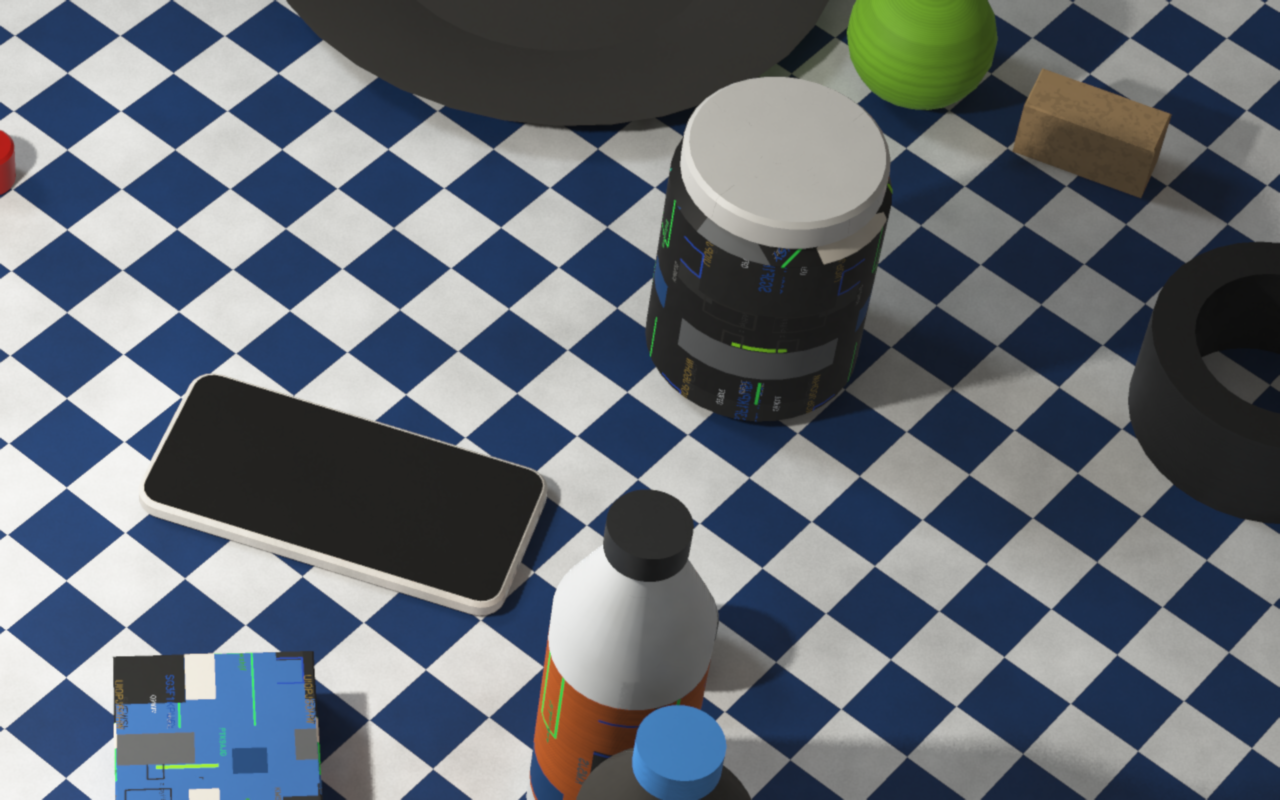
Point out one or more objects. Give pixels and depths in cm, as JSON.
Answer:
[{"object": "jar", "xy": [768, 248], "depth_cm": 142.2}, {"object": "box", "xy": [1091, 132], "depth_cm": 158.8}]

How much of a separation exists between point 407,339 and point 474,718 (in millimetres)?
190

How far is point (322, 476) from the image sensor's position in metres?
1.453

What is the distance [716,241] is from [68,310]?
0.908 ft

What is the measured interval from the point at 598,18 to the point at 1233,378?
12.86 inches

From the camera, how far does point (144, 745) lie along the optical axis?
4.394 feet

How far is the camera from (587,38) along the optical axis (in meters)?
1.628

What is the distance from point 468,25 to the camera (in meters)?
1.626

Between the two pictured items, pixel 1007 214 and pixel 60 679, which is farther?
pixel 1007 214

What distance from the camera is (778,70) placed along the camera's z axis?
5.359 feet

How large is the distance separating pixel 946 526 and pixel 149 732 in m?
0.340

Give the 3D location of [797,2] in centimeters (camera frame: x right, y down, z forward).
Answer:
(7.1, -17.8, 164.2)

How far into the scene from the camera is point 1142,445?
1514mm

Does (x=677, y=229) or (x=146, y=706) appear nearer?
(x=146, y=706)

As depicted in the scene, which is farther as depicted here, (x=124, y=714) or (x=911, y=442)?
(x=911, y=442)

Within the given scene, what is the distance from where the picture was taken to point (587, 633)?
1.268 meters

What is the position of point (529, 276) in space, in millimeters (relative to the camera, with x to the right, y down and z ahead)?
(-46, -52, 1541)

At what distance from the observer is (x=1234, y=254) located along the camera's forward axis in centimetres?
152.4
